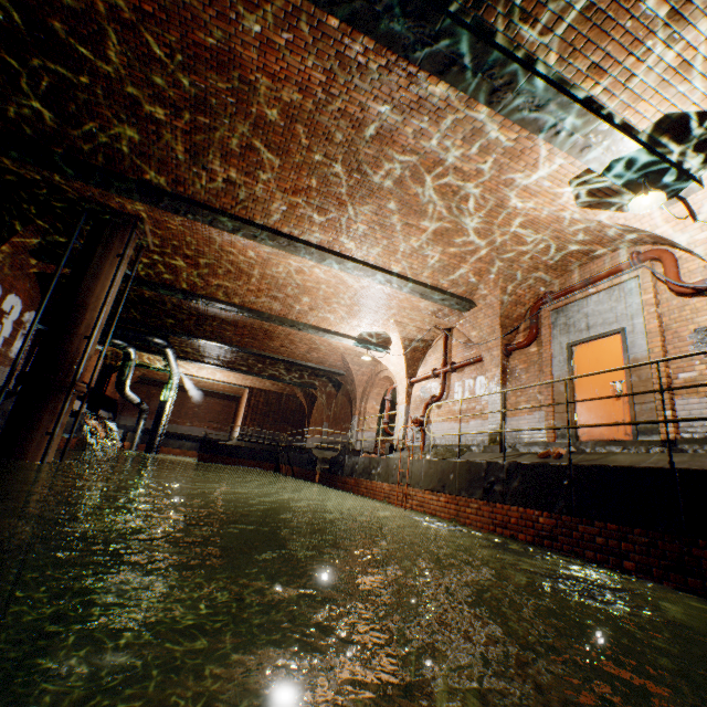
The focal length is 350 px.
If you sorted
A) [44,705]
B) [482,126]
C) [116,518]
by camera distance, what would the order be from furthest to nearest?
1. [116,518]
2. [44,705]
3. [482,126]

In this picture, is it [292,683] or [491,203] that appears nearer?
[491,203]

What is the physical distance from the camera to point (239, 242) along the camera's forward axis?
29.7 feet

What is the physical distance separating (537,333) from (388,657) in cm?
829

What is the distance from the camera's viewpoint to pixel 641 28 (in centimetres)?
397

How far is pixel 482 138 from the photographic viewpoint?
5.43m

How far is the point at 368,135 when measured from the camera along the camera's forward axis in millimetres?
5836

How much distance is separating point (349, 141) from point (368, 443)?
1420cm

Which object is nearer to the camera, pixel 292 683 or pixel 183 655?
pixel 292 683

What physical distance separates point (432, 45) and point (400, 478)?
8447mm

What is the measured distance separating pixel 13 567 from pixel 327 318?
12.3 metres

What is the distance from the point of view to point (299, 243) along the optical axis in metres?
8.20

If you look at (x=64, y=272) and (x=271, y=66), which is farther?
(x=64, y=272)

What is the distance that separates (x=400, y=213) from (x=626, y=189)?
3852 mm

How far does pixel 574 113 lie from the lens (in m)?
4.63

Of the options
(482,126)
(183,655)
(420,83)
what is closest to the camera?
(420,83)

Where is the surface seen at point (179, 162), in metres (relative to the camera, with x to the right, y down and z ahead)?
(-3.33, -3.65, 6.77)

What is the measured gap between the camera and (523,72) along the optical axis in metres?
4.26

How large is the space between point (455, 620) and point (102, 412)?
27.4 metres

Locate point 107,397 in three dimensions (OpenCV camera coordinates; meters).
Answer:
(-17.82, 3.16, 25.62)

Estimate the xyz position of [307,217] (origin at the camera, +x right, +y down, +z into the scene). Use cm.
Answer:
(-100, -298, 772)

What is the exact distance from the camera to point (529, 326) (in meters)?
9.13

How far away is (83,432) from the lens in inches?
592
